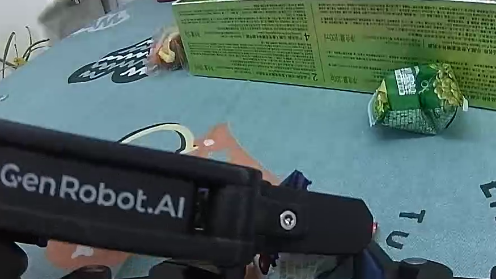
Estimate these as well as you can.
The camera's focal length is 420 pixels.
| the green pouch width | 49 mm. |
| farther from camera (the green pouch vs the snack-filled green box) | The snack-filled green box. |
